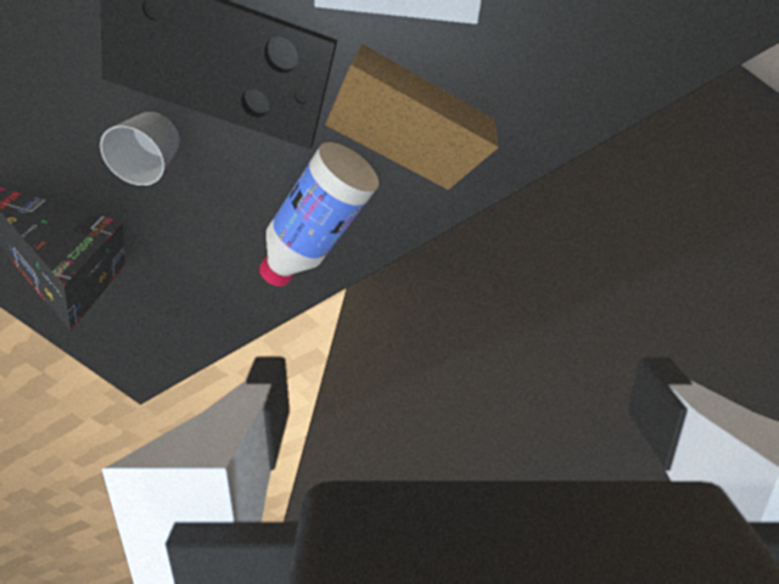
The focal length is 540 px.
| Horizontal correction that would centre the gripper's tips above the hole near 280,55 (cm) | 13.3 cm |
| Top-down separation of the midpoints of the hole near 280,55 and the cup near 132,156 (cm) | 13.9 cm |
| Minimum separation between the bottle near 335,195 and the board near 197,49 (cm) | 0.8 cm |
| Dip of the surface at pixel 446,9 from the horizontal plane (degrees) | 0 deg |
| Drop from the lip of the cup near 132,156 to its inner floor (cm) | 4.2 cm |
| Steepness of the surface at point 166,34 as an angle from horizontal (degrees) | 0 deg |
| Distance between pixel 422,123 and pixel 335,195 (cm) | 8.5 cm |
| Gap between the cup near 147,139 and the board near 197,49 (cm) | 1.7 cm |
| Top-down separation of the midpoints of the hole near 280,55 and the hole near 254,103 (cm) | 4.5 cm |
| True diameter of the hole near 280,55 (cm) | 2.5 cm |
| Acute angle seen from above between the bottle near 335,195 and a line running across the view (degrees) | 56 deg |
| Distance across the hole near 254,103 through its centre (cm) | 2.2 cm |
